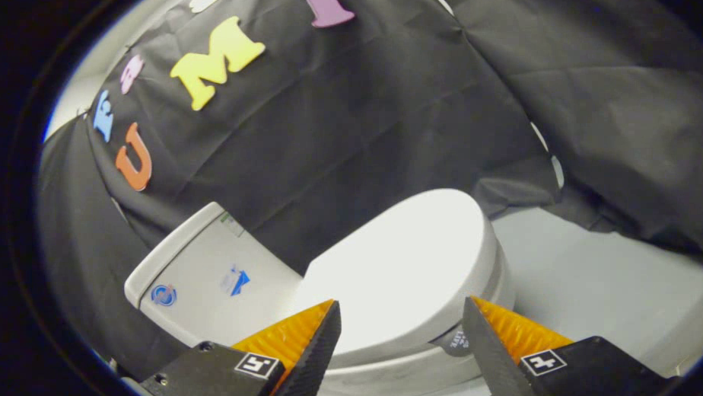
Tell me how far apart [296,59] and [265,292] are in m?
0.85

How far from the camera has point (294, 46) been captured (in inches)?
28.06

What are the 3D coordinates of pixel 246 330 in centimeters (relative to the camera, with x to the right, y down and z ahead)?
(-24.7, 31.7, 41.8)

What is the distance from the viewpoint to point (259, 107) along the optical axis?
824mm

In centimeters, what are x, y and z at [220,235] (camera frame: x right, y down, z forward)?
(-34.9, 10.5, 56.6)

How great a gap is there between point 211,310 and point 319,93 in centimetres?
81.4

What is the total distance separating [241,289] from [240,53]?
0.89m

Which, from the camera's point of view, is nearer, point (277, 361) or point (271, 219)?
point (277, 361)

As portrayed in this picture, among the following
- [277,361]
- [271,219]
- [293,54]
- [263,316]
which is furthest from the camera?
[271,219]

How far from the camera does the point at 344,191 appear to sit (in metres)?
0.97

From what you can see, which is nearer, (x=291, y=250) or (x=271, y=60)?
(x=271, y=60)

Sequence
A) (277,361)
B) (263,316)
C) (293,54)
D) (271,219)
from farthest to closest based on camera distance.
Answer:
(271,219)
(293,54)
(263,316)
(277,361)

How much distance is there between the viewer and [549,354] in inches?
1.92

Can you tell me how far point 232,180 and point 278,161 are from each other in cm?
24.0

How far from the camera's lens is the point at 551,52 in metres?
0.31

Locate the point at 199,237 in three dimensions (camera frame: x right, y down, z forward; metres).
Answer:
(-0.381, 0.102, 0.507)

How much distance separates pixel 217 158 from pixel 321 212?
52.7 cm

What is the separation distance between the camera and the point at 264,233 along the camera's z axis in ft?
3.65

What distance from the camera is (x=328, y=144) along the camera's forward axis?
0.89 m

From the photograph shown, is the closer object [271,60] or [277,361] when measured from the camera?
[277,361]

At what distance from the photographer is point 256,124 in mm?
853

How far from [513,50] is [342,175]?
76.0cm

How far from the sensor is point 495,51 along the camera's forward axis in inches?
18.09
